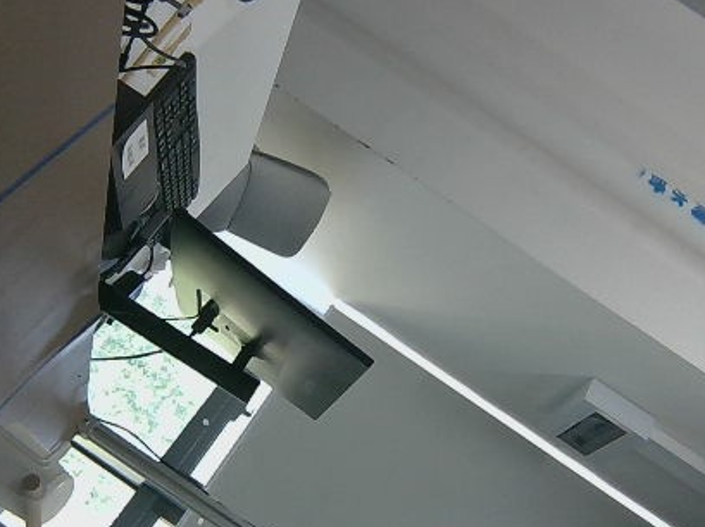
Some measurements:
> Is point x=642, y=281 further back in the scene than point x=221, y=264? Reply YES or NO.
YES
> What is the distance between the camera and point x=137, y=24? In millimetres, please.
772mm
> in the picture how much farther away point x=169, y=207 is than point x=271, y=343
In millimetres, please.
246mm
